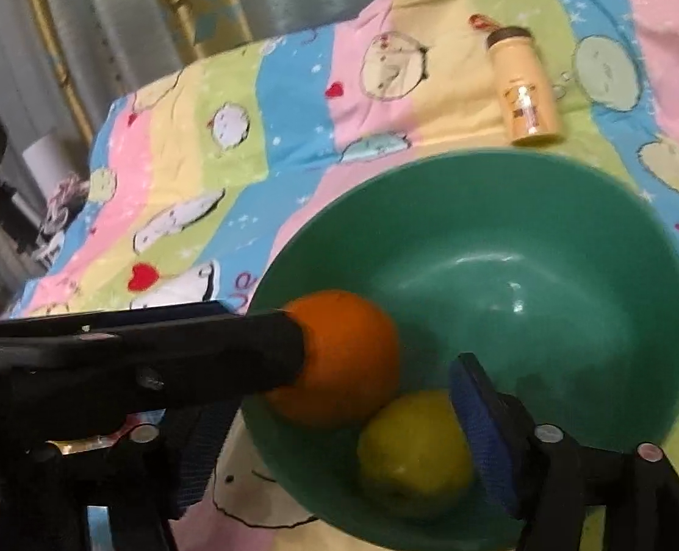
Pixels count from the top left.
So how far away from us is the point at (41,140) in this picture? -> 928 millimeters.
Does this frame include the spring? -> No.
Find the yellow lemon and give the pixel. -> (415,454)
